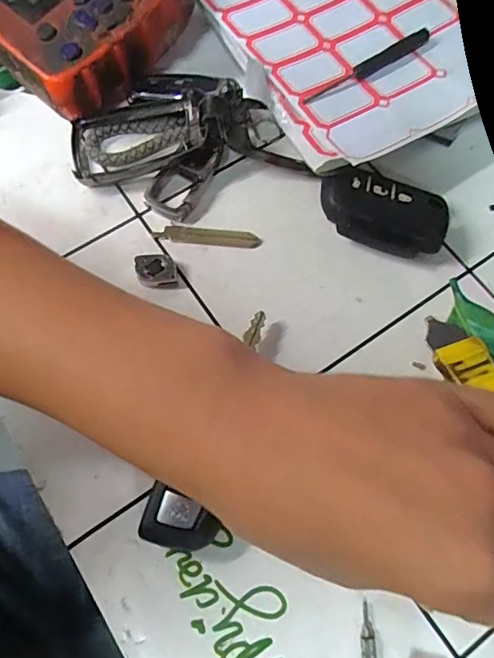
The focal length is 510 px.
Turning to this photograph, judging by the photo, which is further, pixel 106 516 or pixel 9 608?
pixel 9 608

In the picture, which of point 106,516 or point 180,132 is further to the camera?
point 180,132

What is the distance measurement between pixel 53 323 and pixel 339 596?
151 mm

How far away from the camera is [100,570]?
0.204 meters

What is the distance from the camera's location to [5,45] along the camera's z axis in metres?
0.259

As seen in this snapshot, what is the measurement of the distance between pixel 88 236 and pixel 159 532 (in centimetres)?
14.7

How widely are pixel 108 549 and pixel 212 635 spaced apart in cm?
5.3

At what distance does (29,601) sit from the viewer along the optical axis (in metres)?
0.325

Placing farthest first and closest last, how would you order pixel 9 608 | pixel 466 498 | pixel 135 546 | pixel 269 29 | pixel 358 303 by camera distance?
pixel 9 608
pixel 269 29
pixel 358 303
pixel 135 546
pixel 466 498

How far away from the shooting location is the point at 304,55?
0.273 m

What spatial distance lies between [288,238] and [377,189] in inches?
1.96

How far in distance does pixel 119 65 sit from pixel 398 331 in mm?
198

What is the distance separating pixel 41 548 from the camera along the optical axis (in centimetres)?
35.2

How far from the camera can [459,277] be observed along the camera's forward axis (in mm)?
255

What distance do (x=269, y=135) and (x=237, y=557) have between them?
0.218 m

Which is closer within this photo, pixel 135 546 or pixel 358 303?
pixel 135 546

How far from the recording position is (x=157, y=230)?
0.853 ft

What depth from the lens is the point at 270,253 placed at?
25.7 centimetres

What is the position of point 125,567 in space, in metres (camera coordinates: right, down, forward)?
(-0.049, 0.096, 0.205)

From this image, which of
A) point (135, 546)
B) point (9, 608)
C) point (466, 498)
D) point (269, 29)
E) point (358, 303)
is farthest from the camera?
point (9, 608)

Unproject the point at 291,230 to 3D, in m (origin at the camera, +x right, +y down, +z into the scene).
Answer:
(0.023, -0.051, 0.261)

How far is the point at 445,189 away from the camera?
27.1 centimetres

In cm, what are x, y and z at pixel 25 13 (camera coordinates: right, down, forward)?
(-11.3, -16.2, 26.1)
